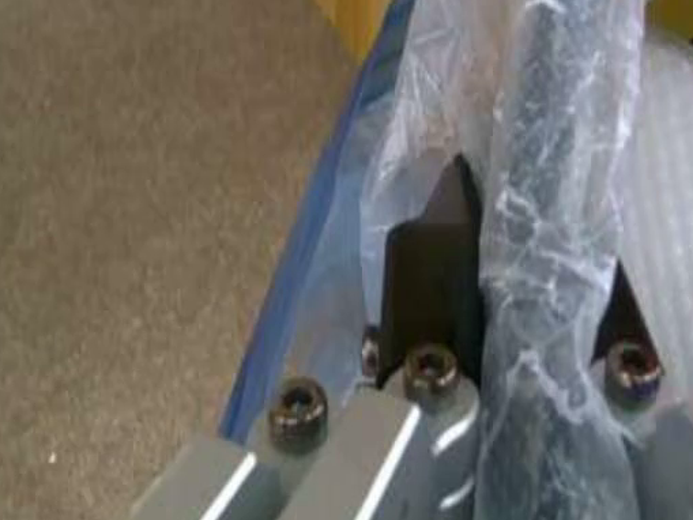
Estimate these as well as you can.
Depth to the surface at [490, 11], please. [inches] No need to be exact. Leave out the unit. 4
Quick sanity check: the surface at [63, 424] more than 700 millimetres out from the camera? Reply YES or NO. NO
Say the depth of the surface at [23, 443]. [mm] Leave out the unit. 448
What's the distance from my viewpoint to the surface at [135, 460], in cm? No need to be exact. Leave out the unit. 44
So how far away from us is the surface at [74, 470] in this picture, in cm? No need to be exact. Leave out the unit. 44
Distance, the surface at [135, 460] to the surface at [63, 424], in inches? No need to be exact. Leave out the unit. 2
